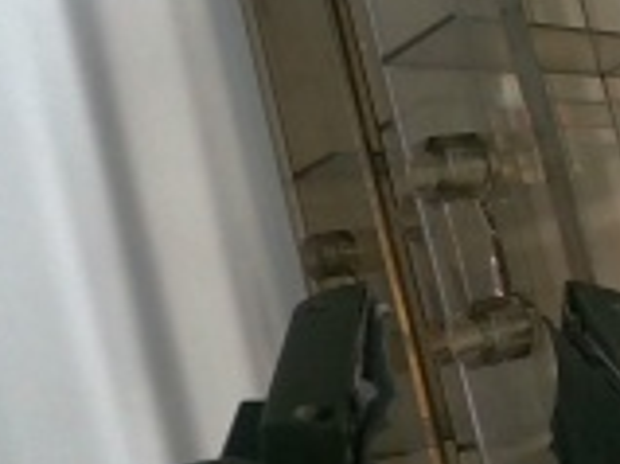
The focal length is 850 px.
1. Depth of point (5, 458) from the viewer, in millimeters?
Close to 166 mm.
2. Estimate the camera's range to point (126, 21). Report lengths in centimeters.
The camera is 20.6 cm from point (126, 21).
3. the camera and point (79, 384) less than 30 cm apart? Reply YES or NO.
YES
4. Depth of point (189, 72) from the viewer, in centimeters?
The depth is 21.2 cm.
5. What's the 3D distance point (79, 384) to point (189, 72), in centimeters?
Straight line: 8.0 cm.
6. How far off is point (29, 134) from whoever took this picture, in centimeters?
Looks like 18.7 cm.
